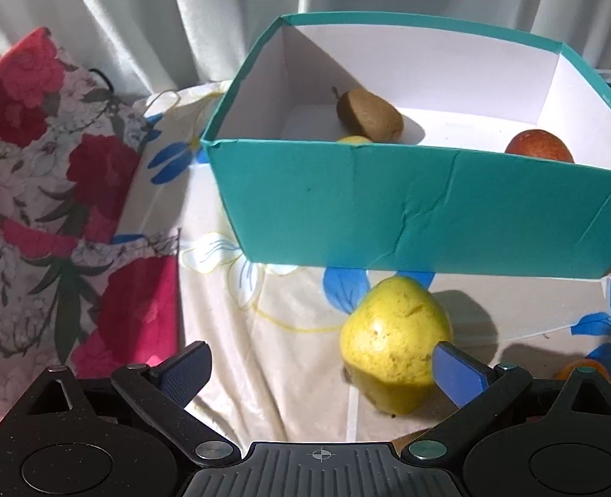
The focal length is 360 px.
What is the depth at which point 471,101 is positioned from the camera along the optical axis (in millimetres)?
333

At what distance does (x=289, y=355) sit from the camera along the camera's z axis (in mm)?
220

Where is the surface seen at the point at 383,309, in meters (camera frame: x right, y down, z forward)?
(0.037, 0.029, 0.171)

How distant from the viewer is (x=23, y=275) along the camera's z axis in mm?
218

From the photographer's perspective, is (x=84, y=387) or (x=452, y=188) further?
(x=452, y=188)

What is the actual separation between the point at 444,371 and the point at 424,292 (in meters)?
0.064

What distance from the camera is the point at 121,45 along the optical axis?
0.352 m

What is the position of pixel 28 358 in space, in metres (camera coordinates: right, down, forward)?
(-0.203, 0.078, 0.198)

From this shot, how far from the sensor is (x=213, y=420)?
196 mm

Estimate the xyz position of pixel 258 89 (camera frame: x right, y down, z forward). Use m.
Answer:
(-0.038, -0.123, 0.262)

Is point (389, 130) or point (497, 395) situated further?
point (389, 130)

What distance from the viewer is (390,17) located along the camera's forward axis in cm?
27.9

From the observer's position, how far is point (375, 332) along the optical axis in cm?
16.8

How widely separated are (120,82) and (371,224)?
42.5 cm

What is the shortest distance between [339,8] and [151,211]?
0.312 meters

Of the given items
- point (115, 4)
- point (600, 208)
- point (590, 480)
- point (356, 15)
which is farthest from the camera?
point (115, 4)

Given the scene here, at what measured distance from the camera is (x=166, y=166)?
0.341 m

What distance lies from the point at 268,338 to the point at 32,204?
0.225 metres

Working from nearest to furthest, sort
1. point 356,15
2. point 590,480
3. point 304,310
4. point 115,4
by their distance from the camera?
point 590,480
point 304,310
point 356,15
point 115,4

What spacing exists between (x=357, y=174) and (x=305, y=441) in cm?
15.0

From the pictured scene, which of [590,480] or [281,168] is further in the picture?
[281,168]

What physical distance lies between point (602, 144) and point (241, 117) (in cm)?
28.9

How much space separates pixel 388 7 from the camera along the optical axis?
0.372 m
